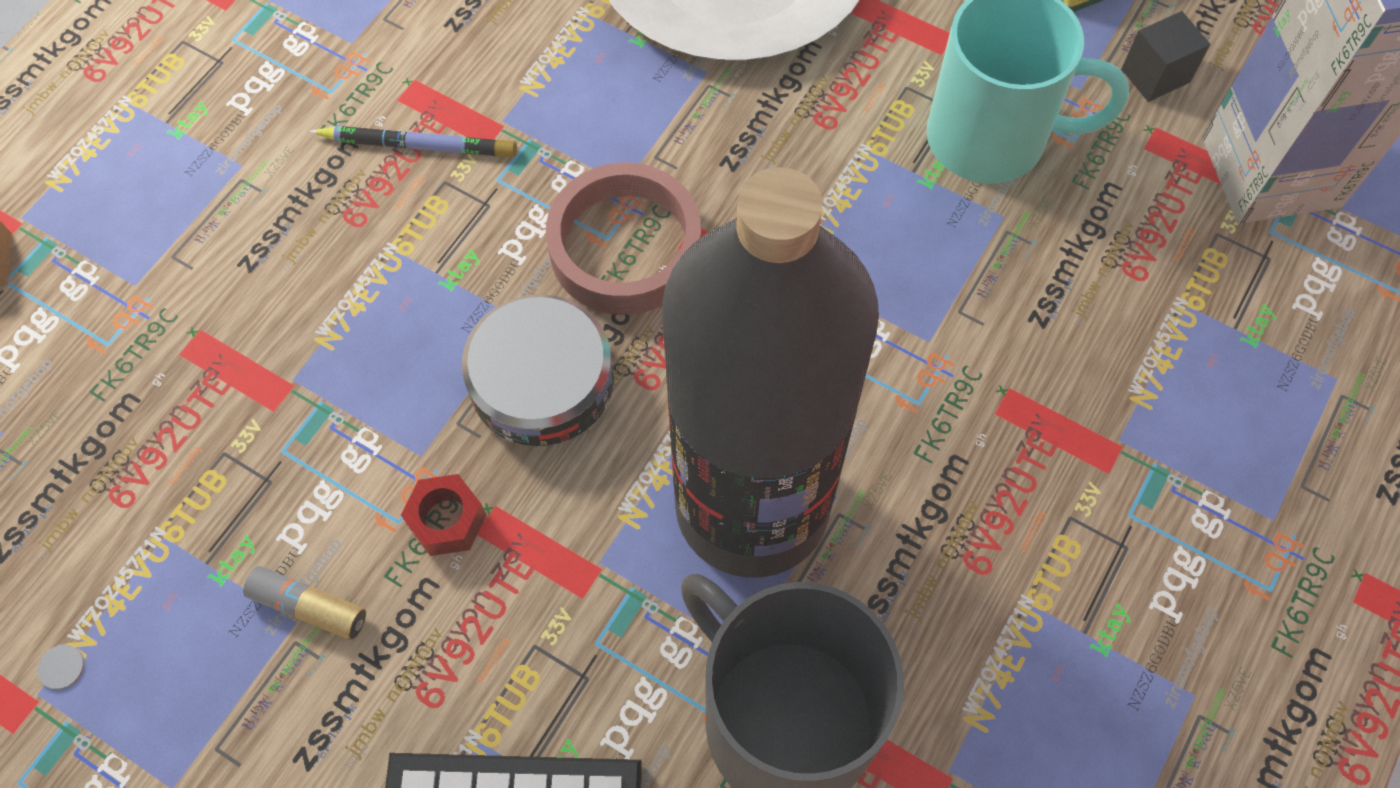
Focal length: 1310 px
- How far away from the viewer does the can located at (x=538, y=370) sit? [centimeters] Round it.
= 74
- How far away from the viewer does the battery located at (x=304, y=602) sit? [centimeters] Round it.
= 70
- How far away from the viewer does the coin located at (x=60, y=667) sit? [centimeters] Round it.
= 71
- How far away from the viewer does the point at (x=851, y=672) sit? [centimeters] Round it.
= 70
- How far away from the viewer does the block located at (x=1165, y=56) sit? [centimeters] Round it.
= 82
